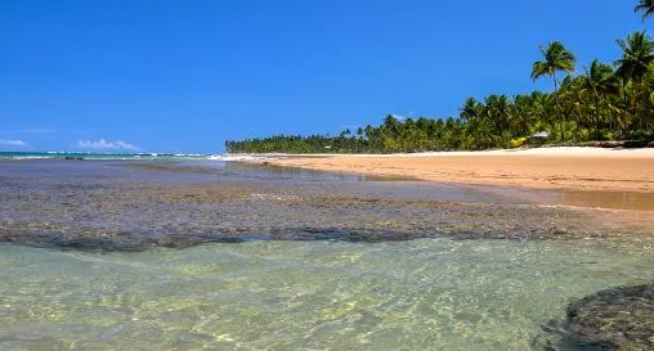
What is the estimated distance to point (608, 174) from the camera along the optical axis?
2430 centimetres

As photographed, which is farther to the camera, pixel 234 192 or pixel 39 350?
pixel 234 192

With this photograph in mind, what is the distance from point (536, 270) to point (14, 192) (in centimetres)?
1672

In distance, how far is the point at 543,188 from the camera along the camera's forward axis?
64.2 feet

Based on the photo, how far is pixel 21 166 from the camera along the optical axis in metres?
51.0

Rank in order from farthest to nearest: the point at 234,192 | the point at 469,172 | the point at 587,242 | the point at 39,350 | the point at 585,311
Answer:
the point at 469,172 > the point at 234,192 > the point at 587,242 > the point at 585,311 > the point at 39,350

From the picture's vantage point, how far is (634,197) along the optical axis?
15.3 meters

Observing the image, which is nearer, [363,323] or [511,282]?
[363,323]

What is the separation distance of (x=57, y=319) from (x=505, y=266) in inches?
172

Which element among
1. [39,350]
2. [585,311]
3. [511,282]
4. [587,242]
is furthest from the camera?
[587,242]

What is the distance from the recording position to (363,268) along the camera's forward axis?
622 cm

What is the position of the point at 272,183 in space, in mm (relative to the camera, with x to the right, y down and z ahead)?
(-2293, 323, 24450)

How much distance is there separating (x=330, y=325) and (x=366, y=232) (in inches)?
191

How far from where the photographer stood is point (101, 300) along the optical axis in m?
5.00

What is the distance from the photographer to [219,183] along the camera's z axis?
2448cm

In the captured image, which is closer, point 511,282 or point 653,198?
point 511,282

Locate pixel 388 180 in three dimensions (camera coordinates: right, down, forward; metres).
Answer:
(2.89, 0.24, 26.16)

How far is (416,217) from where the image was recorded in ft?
36.0

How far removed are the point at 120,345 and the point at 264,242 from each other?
4.20m

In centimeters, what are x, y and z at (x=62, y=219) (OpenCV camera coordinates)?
(-473, 78, 1068)

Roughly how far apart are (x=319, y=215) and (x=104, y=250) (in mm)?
4883

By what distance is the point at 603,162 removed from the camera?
1235 inches

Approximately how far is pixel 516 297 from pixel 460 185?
17.3 m
